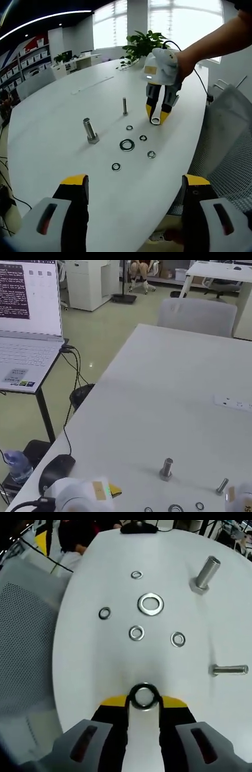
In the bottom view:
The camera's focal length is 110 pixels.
- The large bolt @ (205, 574) is how far from the camera?
A. 5.5 centimetres
B. 9.8 centimetres
C. 3.1 centimetres
- B. 9.8 centimetres
- Between the small bolt @ (229, 670) and pixel (145, 621), which is further from where the shot was taken?
A. the small bolt @ (229, 670)
B. pixel (145, 621)
- B. pixel (145, 621)
- How far from the camera would you say the pinched washer @ (143, 695) is?
A. 22.7 centimetres
B. 12.0 centimetres
- B. 12.0 centimetres
